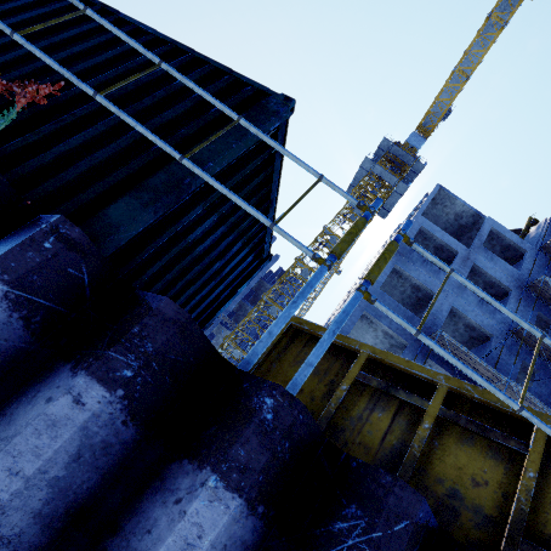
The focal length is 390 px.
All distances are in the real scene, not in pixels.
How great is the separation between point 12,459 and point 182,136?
8.92 feet

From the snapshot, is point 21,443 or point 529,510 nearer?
point 21,443

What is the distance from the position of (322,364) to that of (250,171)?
208 centimetres

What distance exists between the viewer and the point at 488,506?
2.72 m

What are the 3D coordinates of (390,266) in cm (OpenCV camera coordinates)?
(672, -50, 2236)

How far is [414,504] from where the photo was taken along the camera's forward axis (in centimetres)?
121

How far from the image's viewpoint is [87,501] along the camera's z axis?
1.15m

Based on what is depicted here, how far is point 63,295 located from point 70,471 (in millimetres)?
594

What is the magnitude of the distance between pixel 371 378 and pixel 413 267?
20.4m

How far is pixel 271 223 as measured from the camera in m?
2.06

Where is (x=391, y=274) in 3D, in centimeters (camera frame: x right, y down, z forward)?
(730, 0, 2400)

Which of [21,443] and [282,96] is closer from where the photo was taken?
[21,443]

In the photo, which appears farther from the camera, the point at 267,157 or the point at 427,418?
the point at 267,157

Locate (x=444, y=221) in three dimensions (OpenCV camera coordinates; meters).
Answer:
(12.68, -3.98, 28.63)

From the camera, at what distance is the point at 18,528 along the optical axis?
3.39 ft

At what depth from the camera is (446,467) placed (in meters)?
2.97

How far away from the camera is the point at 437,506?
9.15 feet

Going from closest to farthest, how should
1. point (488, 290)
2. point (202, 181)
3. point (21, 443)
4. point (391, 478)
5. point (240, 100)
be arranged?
1. point (21, 443)
2. point (391, 478)
3. point (202, 181)
4. point (240, 100)
5. point (488, 290)

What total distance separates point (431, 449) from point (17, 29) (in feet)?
17.7

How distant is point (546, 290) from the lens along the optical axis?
75.1 ft

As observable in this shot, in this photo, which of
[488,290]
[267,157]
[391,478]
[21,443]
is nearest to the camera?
[21,443]

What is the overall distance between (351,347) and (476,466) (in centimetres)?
151

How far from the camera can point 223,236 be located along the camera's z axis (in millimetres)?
4173
